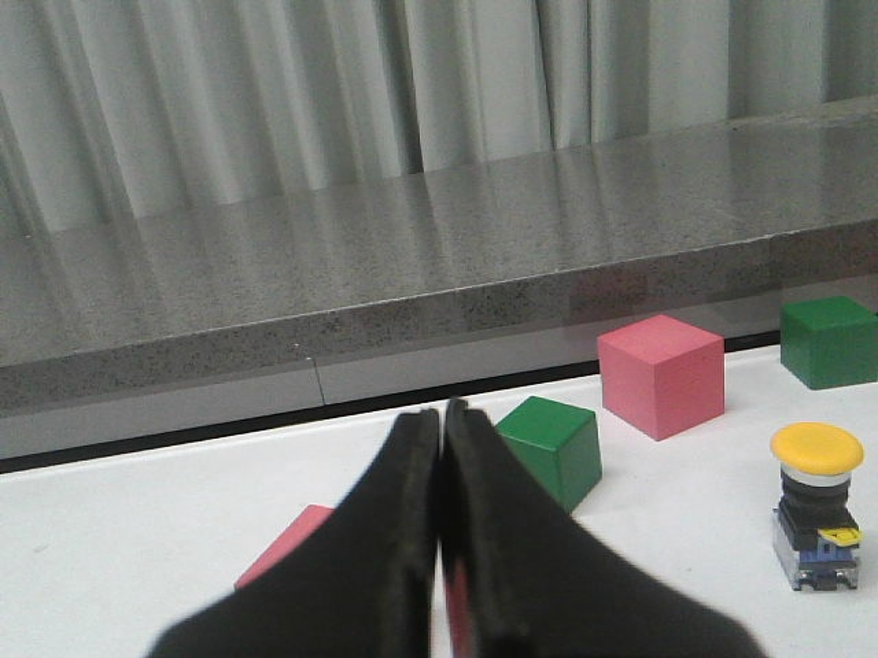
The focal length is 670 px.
Confirm or deny: the pink cube seen at (663, 376) is wider than 20cm. Return a boolean. False
For this image, determine the depth of the green cube seen at (550, 435). Tell me briefly. In this image, the depth of the green cube seen at (550, 435) is roughly 40.5cm.
